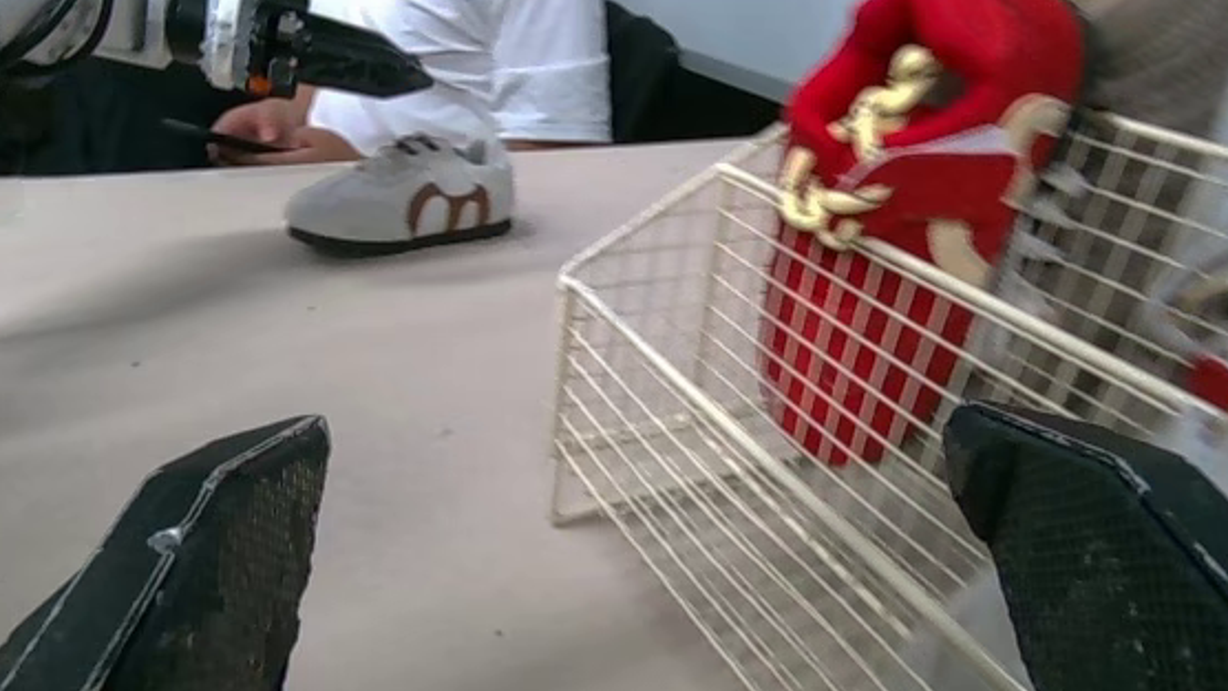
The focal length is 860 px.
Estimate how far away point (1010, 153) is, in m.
0.229
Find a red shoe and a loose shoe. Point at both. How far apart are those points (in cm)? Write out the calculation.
Red shoe: pixel (904, 208), depth ≈ 23.8 cm
Loose shoe: pixel (403, 190), depth ≈ 54.9 cm
Offset across the image ≈ 20.9 cm
Depth offset = 54.9 - 23.8 = 31.1 cm
Straight-line distance = √(offset across the image² + depth offset²) = √(20.9² + 31.1²) = 37.5 cm
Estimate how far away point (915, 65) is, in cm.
23.3
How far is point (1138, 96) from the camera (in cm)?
24.9
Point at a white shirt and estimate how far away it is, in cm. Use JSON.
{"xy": [451, 14], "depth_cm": 98.9}
